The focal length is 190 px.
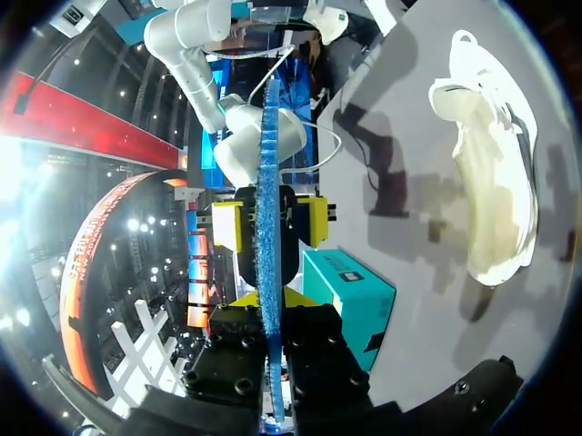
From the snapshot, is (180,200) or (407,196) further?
(180,200)

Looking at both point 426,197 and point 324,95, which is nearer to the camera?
point 426,197

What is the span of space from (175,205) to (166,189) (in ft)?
2.30

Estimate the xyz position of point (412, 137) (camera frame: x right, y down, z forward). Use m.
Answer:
(0.252, -0.158, 0.296)

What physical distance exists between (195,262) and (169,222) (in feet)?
5.57

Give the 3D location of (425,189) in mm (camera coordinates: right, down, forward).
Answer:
(256, -52, 282)

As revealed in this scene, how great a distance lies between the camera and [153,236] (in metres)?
4.98

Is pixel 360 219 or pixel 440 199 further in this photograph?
pixel 360 219

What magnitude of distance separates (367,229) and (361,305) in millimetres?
229

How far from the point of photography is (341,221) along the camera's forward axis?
0.70 meters

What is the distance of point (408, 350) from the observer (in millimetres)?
272

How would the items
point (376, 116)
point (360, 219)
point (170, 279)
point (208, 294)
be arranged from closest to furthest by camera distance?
point (376, 116)
point (360, 219)
point (170, 279)
point (208, 294)

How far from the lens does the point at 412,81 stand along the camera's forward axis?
24.6 cm

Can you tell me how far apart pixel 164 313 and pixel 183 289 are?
1596mm

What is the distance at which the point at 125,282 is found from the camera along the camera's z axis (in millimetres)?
3663

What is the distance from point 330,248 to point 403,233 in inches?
18.47

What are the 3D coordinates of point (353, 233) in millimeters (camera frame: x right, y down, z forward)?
(220, 53, 595)

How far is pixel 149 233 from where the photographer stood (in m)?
4.81

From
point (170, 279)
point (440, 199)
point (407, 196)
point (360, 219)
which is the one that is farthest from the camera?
point (170, 279)

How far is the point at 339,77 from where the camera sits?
1.99 metres

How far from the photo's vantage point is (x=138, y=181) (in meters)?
4.12

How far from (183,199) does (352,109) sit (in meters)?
6.87

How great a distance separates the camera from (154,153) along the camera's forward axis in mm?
4132
